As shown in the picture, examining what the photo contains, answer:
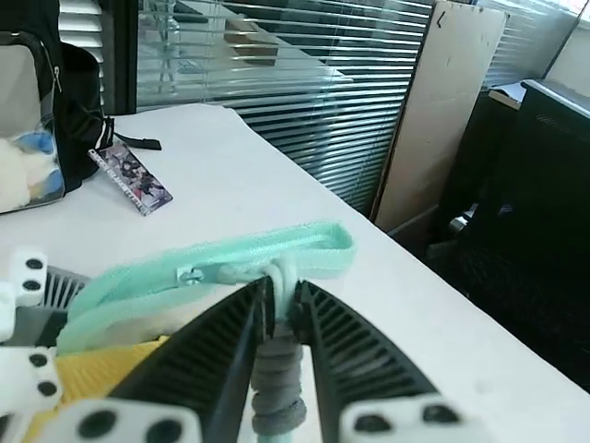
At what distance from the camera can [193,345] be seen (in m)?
0.099

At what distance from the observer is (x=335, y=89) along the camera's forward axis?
0.966 m

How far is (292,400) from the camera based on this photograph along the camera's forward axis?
0.441ft

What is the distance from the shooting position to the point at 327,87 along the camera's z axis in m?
0.947

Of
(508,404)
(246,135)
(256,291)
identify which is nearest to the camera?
(256,291)

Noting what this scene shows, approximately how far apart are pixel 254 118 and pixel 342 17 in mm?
277

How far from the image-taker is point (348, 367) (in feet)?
0.310

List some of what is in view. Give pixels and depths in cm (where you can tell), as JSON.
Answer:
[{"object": "pouch", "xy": [222, 263]}, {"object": "dark bag", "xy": [37, 111], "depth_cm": 39.5}, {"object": "printed tag", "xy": [134, 176], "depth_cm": 49.3}, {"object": "grey wrapped cord", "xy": [277, 389]}]

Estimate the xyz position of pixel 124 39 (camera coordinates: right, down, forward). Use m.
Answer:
(-0.255, -0.259, 0.591)

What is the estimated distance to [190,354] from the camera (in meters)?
0.096

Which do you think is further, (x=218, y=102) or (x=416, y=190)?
(x=416, y=190)

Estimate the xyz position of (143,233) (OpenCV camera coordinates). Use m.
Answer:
(-0.179, 0.013, 0.461)

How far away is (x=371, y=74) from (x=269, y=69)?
11.98 inches

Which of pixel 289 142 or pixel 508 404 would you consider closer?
pixel 508 404

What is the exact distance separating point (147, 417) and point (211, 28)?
73.3cm

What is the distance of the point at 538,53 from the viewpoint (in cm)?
147.8

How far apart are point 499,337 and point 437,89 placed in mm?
778

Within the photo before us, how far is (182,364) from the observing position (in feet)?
0.304
